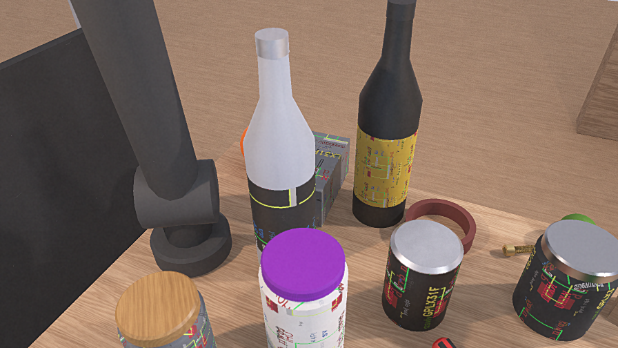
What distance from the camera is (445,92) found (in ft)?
8.90

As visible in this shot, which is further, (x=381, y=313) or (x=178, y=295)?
(x=381, y=313)

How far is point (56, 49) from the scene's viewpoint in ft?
2.13

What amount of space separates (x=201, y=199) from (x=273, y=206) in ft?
0.29

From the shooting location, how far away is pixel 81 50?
688 mm

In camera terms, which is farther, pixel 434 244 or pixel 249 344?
pixel 249 344

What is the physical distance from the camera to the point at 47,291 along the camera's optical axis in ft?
2.45

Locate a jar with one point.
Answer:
[303,290]

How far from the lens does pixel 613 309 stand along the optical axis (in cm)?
48.7

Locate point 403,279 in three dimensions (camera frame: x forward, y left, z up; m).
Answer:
(0.445, -0.096, -0.107)

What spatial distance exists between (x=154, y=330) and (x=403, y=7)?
38.1 centimetres

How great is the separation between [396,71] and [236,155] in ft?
1.18

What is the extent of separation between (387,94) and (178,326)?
0.32 metres

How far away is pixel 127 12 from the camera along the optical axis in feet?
1.08

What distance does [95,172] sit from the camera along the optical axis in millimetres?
776

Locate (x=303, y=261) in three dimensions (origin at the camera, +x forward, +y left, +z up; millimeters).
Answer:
(384, 5, -77)

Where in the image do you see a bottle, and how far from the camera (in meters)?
[278,148], 0.429 meters

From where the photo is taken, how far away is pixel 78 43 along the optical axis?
68.2cm
